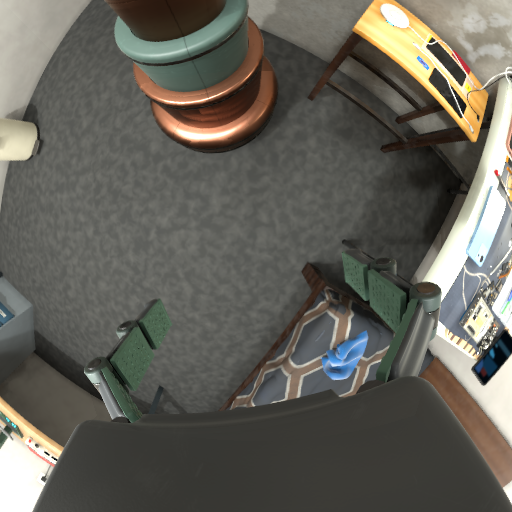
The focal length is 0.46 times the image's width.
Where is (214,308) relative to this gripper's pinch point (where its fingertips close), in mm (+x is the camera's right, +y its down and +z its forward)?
(-212, 247, 1019)

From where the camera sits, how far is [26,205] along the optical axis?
98.1 centimetres

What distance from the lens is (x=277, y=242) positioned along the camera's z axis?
109.2 cm

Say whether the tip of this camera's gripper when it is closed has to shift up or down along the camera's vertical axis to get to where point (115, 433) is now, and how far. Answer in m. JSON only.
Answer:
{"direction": "down", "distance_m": 0.017}

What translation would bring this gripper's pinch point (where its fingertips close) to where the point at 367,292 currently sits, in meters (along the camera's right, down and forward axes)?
(0.072, -0.003, -0.035)

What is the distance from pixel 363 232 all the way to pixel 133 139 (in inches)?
47.87

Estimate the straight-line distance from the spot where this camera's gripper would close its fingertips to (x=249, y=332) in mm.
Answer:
1136

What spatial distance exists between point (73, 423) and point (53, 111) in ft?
7.189

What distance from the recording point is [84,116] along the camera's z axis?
2.839 ft

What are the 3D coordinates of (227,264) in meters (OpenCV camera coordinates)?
(-0.136, 0.041, 1.119)

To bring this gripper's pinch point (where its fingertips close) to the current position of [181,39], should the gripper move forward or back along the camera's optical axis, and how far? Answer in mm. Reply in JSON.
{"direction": "forward", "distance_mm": 125}

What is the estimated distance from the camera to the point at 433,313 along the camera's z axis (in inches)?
3.17

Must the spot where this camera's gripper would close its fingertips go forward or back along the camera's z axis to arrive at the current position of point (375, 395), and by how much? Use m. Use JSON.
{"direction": "back", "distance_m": 0.132}

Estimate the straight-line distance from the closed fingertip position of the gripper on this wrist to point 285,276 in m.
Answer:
0.988

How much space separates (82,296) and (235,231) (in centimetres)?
104.5

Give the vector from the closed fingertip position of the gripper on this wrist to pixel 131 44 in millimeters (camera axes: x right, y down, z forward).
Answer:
(-246, -448, 118)

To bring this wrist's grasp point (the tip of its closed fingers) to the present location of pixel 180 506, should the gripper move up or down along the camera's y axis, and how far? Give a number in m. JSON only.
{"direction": "down", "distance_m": 0.016}

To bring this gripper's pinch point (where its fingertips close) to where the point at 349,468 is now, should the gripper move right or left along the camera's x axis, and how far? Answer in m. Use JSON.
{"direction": "right", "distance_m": 0.017}

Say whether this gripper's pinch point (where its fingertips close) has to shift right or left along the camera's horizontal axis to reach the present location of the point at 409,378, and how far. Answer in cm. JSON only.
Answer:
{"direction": "right", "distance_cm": 3.5}

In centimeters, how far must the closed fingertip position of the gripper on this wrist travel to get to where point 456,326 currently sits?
52.2
